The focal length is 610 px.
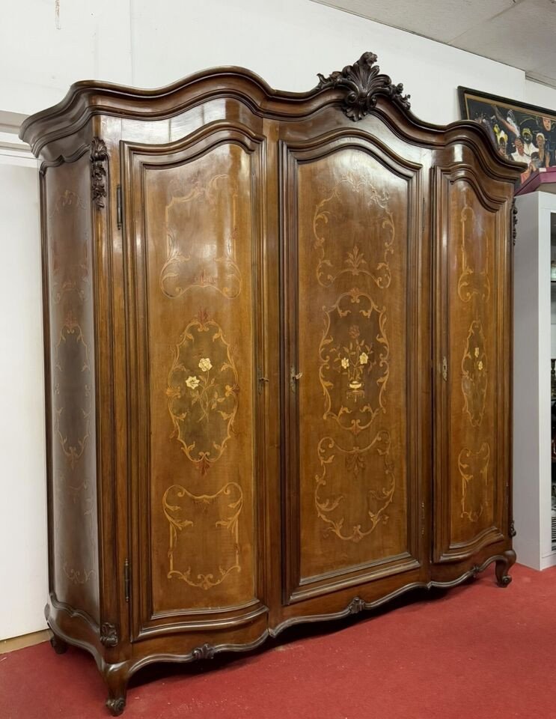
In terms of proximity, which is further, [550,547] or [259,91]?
[550,547]

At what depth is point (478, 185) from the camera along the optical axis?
2.58m

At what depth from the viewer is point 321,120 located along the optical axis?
86.4 inches

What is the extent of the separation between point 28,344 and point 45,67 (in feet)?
3.45

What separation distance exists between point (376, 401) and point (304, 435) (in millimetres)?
344

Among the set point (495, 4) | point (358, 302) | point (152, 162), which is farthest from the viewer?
point (495, 4)

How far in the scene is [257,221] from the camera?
2.08 meters

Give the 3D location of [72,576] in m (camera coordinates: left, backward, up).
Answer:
(0.72, -2.14, -0.76)

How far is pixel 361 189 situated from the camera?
229cm

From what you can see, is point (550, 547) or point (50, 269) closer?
point (50, 269)

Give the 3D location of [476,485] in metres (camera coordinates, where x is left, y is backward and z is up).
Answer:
(-0.86, -2.65, -0.55)

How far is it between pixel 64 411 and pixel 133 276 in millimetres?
584

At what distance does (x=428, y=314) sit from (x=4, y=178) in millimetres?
1752

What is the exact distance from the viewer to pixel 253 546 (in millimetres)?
2098

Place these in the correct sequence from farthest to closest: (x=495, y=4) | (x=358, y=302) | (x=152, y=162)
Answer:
(x=495, y=4)
(x=358, y=302)
(x=152, y=162)

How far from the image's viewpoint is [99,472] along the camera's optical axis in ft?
6.39

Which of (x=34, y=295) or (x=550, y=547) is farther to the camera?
(x=550, y=547)

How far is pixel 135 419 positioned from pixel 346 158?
47.5 inches

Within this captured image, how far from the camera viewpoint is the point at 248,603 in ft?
6.81

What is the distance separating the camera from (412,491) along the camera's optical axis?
248cm

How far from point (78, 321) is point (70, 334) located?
79 mm

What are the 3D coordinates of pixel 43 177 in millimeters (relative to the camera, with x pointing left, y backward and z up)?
(853, -2225, 663)

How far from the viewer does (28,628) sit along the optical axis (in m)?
2.41
